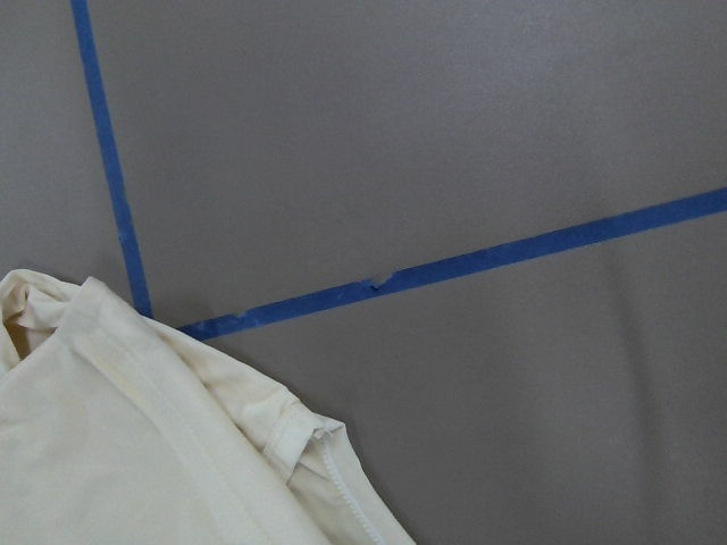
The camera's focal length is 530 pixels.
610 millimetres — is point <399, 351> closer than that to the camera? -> Yep.
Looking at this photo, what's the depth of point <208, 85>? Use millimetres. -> Roughly 280 millimetres from the viewpoint.
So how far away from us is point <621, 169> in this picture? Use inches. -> It's about 9.3 inches away.
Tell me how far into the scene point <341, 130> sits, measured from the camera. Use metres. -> Maybe 0.264 metres.
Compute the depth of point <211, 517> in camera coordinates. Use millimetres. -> 260 millimetres from the camera.
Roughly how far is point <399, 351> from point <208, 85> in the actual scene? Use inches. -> Best guess: 6.8 inches.
